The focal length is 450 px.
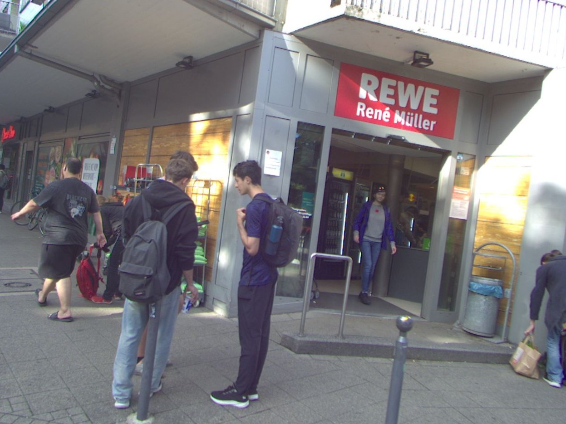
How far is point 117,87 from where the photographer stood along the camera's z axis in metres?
8.55

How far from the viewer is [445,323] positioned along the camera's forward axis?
6419 mm

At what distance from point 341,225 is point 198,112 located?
4021 millimetres

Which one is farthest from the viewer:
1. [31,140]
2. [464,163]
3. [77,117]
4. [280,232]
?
[31,140]

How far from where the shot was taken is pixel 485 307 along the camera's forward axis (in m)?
5.86

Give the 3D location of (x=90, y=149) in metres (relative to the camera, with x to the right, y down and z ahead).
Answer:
(-4.39, -1.38, 9.90)

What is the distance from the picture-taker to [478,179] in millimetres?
6500

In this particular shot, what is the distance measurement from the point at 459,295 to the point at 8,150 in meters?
21.7

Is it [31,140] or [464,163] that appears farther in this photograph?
[31,140]

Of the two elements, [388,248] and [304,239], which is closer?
[304,239]

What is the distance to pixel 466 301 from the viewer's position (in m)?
6.48

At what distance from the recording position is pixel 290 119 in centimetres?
562

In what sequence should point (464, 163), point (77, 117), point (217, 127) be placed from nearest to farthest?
point (217, 127) → point (464, 163) → point (77, 117)

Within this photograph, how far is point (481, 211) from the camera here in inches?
253

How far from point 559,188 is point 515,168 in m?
0.64

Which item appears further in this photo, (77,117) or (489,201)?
(77,117)

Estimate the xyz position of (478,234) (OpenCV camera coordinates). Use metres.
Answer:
(2.68, 0.30, 6.45)

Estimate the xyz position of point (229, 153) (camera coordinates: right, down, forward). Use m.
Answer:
(-0.70, -0.73, 5.76)

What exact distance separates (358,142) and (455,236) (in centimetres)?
205

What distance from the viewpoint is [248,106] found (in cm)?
559

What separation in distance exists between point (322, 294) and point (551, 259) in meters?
3.06

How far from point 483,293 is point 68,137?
1007 cm

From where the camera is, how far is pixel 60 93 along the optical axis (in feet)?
34.5
